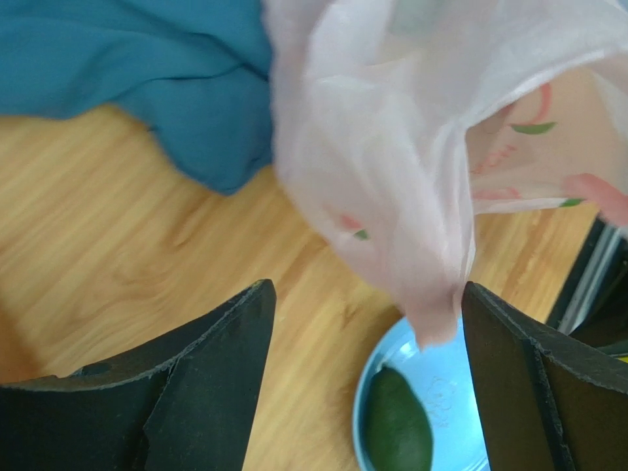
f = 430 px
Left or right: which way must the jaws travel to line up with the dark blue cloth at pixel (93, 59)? It's left for the dark blue cloth at pixel (93, 59).
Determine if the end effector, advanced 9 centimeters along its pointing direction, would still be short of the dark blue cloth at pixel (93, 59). yes
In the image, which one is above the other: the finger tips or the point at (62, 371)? The finger tips appear above the point at (62, 371) in the image.
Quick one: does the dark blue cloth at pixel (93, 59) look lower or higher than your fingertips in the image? The dark blue cloth at pixel (93, 59) is higher in the image.
